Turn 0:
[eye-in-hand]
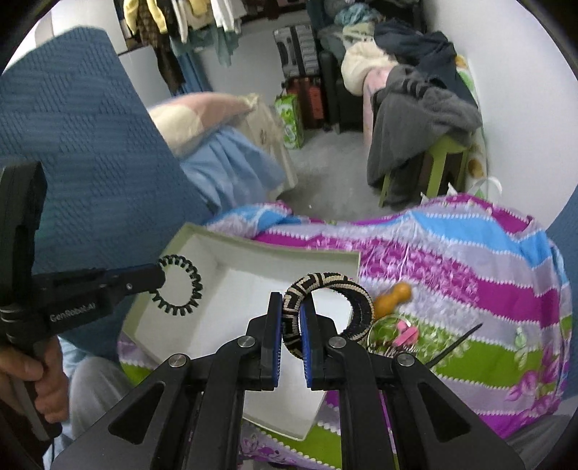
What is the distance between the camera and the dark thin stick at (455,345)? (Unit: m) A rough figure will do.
0.21 m or so.

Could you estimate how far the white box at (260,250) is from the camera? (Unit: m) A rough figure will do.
I'd estimate 0.25 m.

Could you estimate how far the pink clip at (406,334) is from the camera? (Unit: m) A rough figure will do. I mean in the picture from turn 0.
Roughly 0.22 m.

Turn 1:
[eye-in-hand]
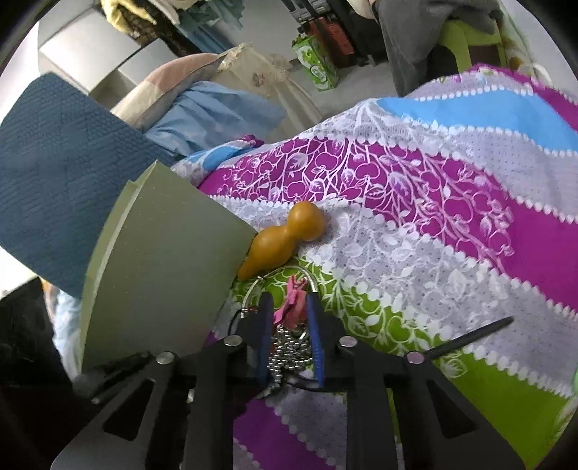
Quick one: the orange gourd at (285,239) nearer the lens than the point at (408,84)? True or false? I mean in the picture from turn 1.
true

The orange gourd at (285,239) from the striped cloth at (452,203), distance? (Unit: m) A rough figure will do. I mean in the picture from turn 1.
About 0.12 m.

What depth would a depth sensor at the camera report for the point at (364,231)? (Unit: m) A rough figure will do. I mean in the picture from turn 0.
About 0.34 m.

